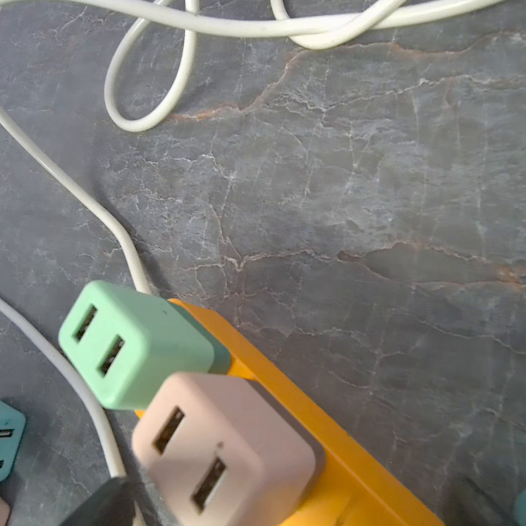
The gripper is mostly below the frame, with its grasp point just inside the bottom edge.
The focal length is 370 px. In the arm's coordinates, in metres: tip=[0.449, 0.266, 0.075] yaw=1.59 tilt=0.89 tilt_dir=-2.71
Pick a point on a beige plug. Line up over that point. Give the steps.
Beige plug: at (232, 461)
Going straight down, the gripper lands at: (282, 499)
Error right in the image ≈ -0.007 m
Error up in the image ≈ 0.009 m
Image right, in the arm's axes = (cos(yaw), sin(yaw)) = (cos(1.59), sin(1.59)) = (-0.019, 1.000)
Image up, in the arm's axes = (-sin(yaw), cos(yaw)) = (-1.000, -0.019)
Move = error right * image right + error up * image up = -0.007 * (-0.019, 1.000) + 0.009 * (-1.000, -0.019) = (-0.009, -0.007) m
Target = tip + move = (0.449, 0.266) + (-0.009, -0.007) = (0.440, 0.259) m
Distance to move = sqrt((-0.009)^2 + (-0.007)^2) = 0.011 m
Lined up to begin with (within 0.02 m)? 0.011 < 0.02, so yes
